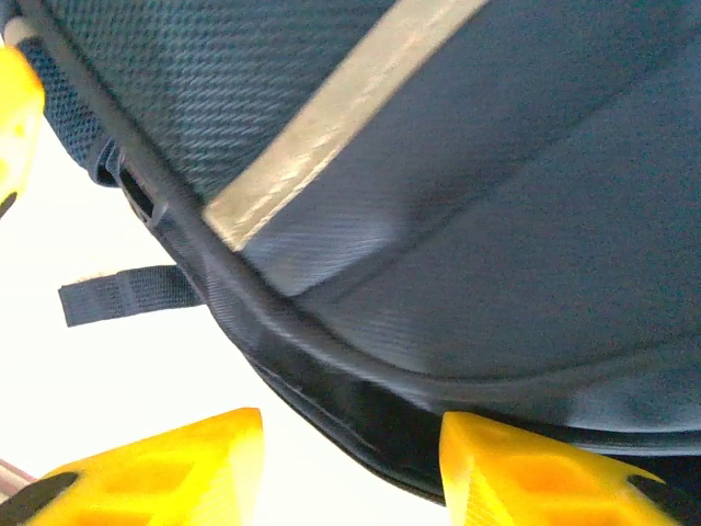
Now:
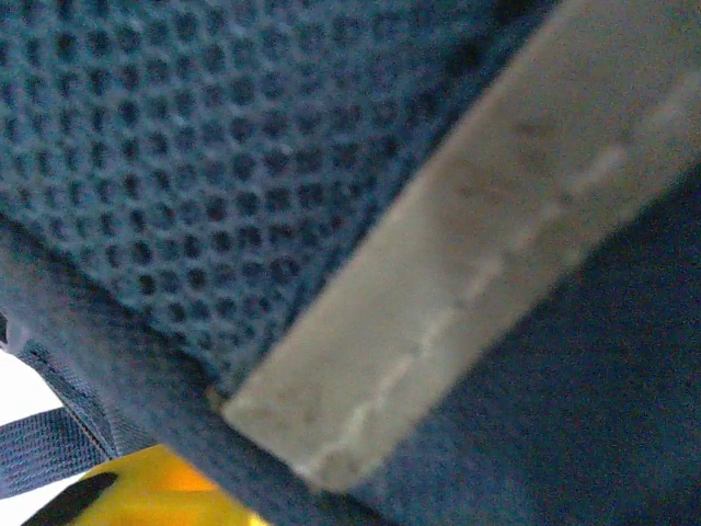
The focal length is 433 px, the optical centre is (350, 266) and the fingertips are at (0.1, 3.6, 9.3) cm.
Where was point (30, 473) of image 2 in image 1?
[150, 300]
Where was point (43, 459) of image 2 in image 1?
[159, 297]
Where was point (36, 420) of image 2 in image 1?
[158, 269]
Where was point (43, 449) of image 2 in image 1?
[159, 290]
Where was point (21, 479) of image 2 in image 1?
[145, 303]
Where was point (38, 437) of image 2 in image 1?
[157, 280]
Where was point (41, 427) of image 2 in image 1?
[160, 274]
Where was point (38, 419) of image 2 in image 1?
[159, 268]
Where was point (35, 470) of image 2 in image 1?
[154, 303]
